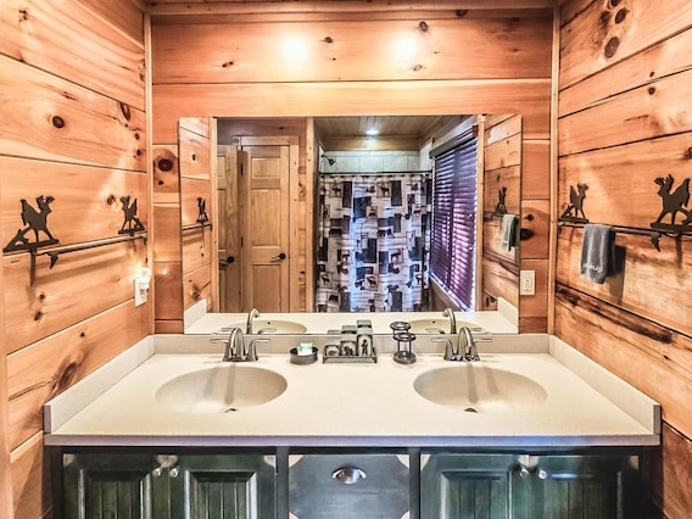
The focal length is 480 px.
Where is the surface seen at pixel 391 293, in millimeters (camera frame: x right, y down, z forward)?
(186, 137, 1954)

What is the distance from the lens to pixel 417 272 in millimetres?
1936

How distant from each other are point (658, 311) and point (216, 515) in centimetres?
129

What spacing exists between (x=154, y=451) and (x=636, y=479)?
1.29m

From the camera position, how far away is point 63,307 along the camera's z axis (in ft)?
4.40

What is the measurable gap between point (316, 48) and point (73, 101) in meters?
0.88

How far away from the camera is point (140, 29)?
1.80m

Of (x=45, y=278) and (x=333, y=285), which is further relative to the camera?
(x=333, y=285)

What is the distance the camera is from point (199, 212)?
192cm

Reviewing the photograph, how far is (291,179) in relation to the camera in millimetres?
1901

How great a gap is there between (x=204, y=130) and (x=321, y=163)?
473 mm

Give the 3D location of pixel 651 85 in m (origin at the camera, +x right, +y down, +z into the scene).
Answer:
(0.80, -0.46, 1.27)

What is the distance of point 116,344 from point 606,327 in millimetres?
1608

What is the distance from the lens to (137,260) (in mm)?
1786

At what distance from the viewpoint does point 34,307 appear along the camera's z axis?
1.22 metres

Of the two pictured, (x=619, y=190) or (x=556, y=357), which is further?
(x=556, y=357)

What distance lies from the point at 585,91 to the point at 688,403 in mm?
1033

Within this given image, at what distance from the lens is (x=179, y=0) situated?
1787 mm

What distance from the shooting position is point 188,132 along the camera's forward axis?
1879mm

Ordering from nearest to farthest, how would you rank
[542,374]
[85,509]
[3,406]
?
[3,406], [85,509], [542,374]

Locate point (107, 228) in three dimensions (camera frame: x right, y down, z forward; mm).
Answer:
(-780, -101, 1577)

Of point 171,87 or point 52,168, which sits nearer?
point 52,168

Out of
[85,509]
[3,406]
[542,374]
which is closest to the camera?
[3,406]
